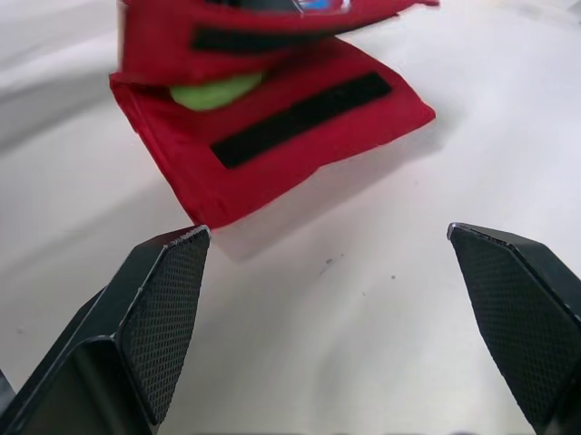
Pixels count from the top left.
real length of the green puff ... 0.05m
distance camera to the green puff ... 0.23m
